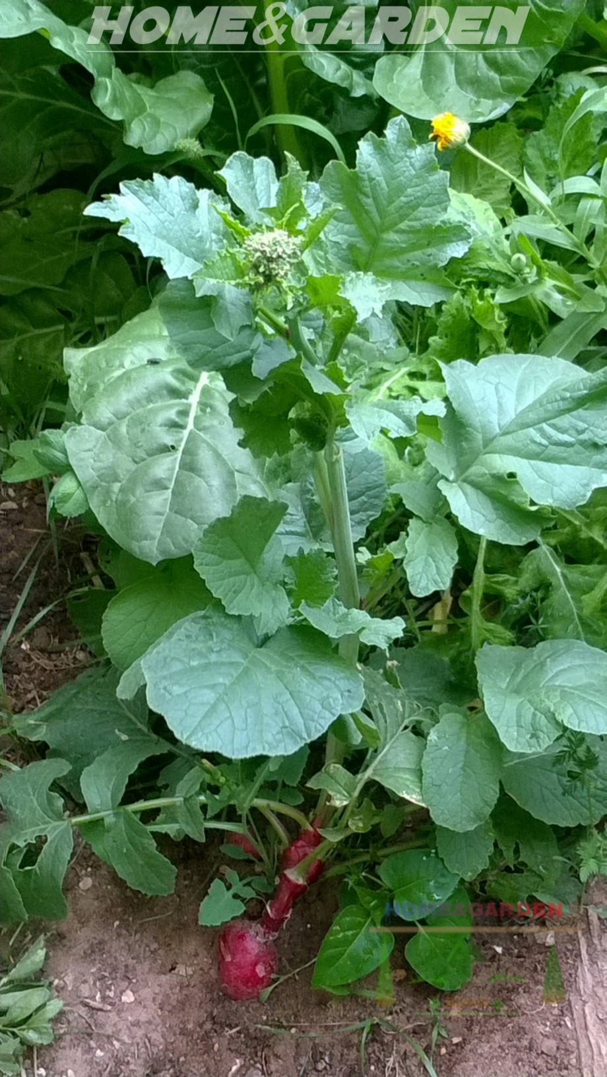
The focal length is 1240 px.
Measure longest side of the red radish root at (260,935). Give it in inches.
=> 4.5in
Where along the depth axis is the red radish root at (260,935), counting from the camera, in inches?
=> 30.0in
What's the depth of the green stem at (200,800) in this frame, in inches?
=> 29.3in
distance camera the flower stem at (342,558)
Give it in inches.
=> 27.0in
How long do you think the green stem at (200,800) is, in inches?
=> 5.6in
